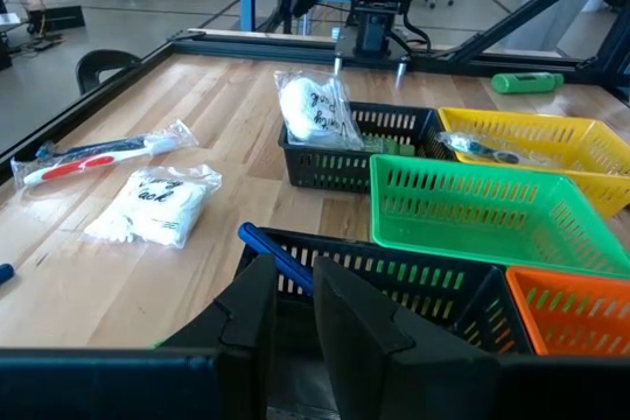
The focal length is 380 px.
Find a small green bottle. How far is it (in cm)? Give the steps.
Location: (508, 82)
Endpoints: (491, 84), (562, 81)
Apparent size = sqrt((562 - 491)^2 + (84 - 81)^2) = 71 px
Actual size ≈ 10.3 cm
Depth = focal length * actual size / apparent size = 380 * 10.3 / 71 = 55.1 cm
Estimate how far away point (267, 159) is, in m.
0.416
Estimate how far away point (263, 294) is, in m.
0.080
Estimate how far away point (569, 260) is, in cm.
26.1
